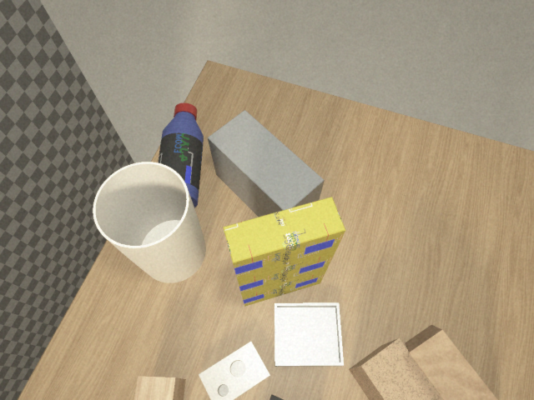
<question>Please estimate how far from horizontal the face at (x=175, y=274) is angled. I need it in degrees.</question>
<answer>88</answer>
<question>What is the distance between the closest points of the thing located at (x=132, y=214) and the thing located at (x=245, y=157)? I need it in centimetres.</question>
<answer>6</answer>
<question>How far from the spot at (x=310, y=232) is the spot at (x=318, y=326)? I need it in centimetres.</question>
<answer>18</answer>
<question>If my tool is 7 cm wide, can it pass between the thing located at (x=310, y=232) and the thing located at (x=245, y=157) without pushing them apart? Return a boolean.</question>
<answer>false</answer>
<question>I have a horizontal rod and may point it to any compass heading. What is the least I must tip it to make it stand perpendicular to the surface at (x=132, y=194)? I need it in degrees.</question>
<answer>1</answer>
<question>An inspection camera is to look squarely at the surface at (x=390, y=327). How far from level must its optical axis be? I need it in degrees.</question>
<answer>90</answer>
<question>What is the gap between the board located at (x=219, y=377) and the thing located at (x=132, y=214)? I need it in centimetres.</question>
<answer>10</answer>
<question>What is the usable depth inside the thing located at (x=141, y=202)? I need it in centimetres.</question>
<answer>13</answer>
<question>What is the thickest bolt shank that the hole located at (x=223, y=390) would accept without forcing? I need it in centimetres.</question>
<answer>1</answer>
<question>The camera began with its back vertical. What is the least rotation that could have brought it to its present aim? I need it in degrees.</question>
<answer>65</answer>
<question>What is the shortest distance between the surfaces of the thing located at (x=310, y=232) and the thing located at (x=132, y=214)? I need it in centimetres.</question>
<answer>4</answer>
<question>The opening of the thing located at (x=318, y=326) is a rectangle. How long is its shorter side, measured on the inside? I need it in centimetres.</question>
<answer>6</answer>
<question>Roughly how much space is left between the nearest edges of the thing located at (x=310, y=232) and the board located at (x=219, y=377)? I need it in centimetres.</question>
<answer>4</answer>
